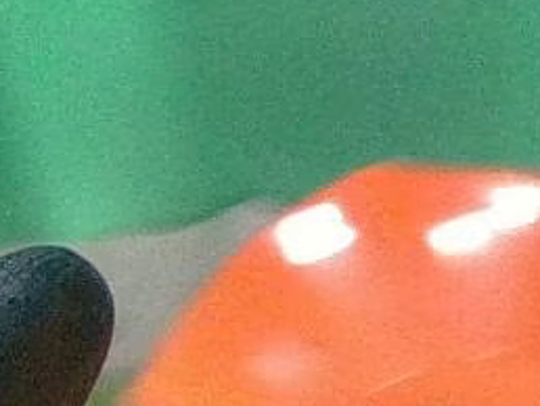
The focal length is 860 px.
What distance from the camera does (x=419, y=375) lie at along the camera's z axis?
11.40 inches

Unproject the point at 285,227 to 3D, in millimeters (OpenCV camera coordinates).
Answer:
(6, 9, 301)

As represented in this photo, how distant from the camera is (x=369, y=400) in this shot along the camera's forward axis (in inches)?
11.10

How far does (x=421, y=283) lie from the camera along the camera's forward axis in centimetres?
30.4

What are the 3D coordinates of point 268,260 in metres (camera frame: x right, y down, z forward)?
(0.000, 0.020, 0.293)

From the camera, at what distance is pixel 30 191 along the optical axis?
1.383ft

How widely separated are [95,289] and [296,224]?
0.21 m

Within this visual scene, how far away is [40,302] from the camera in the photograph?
8.3cm

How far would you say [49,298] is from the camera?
85mm

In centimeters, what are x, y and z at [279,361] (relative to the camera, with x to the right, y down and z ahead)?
(0.3, 5.1, 27.5)

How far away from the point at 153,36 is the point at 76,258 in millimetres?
304

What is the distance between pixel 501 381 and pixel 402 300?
45 mm

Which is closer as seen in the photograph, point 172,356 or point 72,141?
point 172,356

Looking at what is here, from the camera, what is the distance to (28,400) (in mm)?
78

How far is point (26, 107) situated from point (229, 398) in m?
0.21

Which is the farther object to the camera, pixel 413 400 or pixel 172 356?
pixel 413 400

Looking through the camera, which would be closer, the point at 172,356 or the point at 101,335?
the point at 101,335

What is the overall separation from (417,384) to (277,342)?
0.166 ft

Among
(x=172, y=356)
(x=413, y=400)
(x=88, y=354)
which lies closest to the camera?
(x=88, y=354)

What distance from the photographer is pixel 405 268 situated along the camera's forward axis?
30.6 cm

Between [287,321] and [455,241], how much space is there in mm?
69

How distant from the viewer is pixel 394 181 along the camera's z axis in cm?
31.6

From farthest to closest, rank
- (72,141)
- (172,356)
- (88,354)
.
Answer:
(72,141) → (172,356) → (88,354)
